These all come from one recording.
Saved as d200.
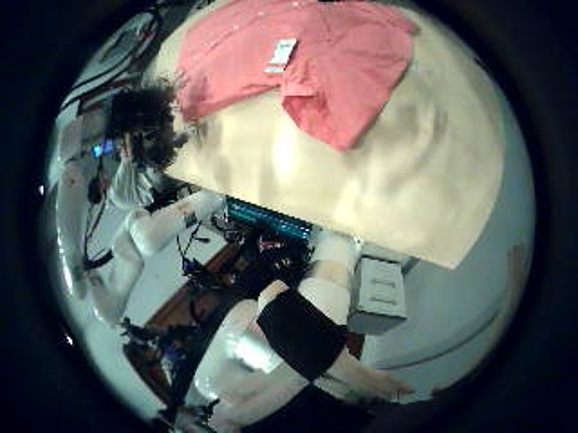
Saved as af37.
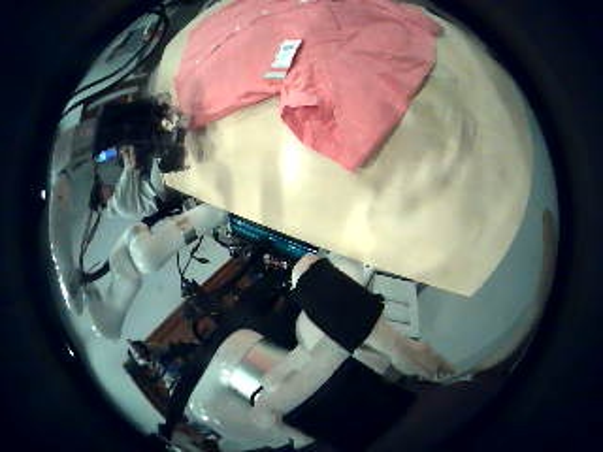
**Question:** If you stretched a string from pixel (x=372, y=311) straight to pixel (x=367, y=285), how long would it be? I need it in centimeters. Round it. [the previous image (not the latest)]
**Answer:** 20

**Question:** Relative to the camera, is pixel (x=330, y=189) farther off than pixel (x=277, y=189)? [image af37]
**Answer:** no

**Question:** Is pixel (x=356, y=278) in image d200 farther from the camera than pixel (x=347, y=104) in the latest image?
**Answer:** yes

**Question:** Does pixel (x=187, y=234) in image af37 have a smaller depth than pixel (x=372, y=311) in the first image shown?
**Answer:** yes

